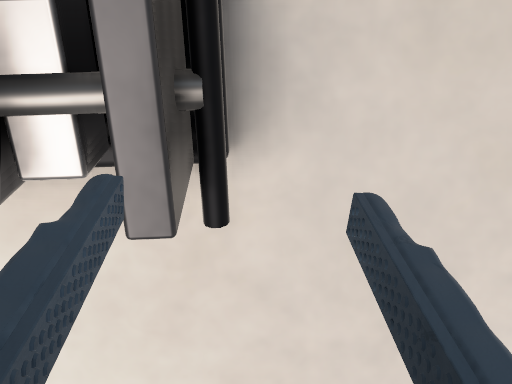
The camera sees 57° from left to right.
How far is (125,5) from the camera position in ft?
0.60

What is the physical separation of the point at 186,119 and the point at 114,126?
87mm

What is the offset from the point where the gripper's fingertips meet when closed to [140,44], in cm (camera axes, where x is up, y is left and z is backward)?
(6.4, 4.1, -2.1)

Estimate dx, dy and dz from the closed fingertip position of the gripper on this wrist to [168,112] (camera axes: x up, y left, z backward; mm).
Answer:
(42, 34, -48)

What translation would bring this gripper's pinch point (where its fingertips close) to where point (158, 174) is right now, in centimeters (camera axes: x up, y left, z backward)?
(1.3, 3.8, -4.4)

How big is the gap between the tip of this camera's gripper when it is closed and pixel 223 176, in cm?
9.8

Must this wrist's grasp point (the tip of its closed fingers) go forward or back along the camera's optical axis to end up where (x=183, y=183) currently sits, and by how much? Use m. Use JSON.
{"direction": "forward", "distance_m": 0.092}

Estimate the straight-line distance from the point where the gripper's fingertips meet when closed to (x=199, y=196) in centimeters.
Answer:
19.8

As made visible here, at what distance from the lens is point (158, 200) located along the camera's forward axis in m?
0.22

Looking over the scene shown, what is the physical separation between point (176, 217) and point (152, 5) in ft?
0.32

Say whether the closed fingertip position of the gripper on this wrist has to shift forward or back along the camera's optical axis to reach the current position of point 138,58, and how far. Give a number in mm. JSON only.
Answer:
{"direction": "forward", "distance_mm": 23}

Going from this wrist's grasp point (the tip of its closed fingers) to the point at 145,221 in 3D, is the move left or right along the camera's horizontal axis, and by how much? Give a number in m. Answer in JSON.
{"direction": "left", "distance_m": 0.046}

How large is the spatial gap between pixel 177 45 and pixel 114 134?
0.08m

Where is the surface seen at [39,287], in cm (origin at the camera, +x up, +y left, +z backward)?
(-2.0, 4.6, -10.0)

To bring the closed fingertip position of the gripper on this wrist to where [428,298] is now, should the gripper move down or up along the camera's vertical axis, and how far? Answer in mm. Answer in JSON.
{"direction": "down", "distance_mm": 21}

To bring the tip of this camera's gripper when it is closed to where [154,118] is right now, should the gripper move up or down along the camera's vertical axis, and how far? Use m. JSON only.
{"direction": "up", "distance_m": 0.036}

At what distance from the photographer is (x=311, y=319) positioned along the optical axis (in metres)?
0.41

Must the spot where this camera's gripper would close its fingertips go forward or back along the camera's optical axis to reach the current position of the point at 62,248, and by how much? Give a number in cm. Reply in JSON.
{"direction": "back", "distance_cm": 5.4}

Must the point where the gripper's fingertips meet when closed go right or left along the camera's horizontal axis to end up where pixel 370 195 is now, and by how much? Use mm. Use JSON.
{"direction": "right", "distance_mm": 46}

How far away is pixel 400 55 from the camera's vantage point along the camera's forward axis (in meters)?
0.32
